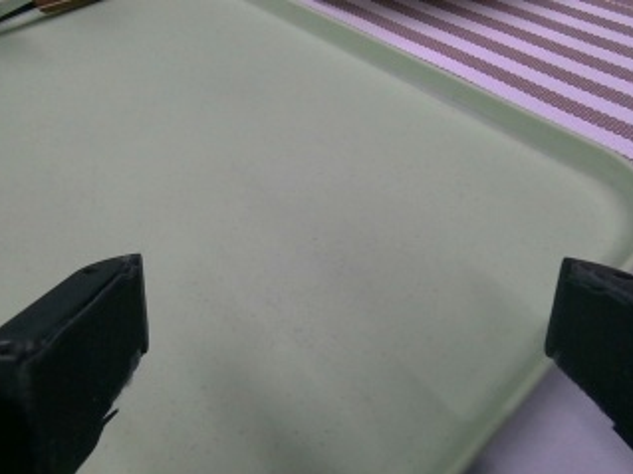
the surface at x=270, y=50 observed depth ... 25.0 centimeters.
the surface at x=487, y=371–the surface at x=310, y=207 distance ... 8.7 centimeters.
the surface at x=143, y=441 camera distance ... 12.1 centimeters.
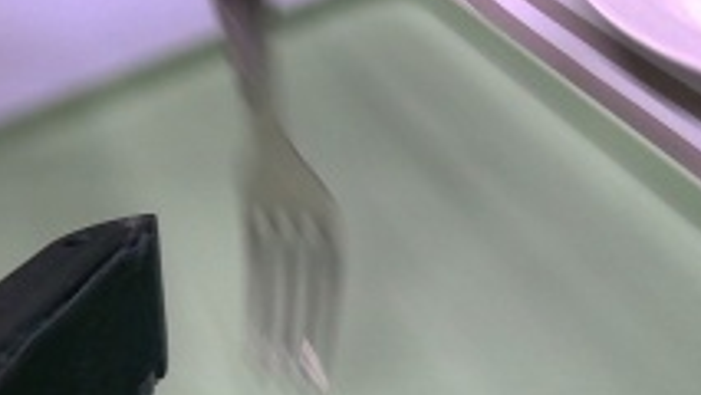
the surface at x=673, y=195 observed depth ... 21.9 centimeters.
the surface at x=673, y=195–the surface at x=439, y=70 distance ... 11.0 centimeters.
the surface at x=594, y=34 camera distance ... 29.5 centimeters.
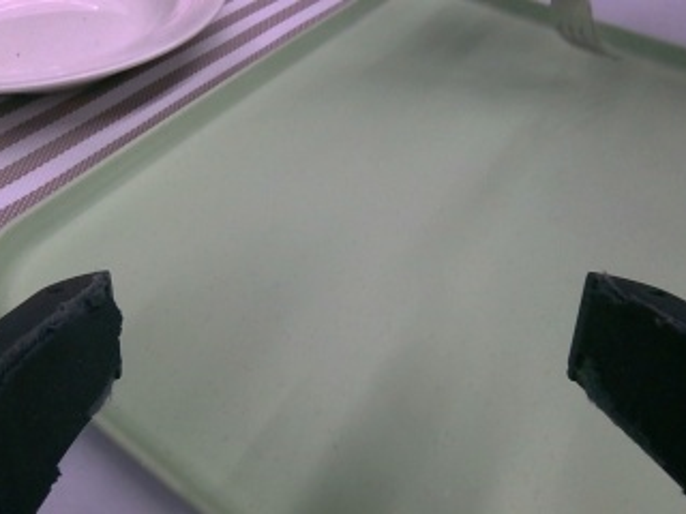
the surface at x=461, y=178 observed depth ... 23.0 centimeters.
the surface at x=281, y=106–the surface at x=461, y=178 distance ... 10.1 centimeters.
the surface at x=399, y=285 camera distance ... 18.6 centimeters.
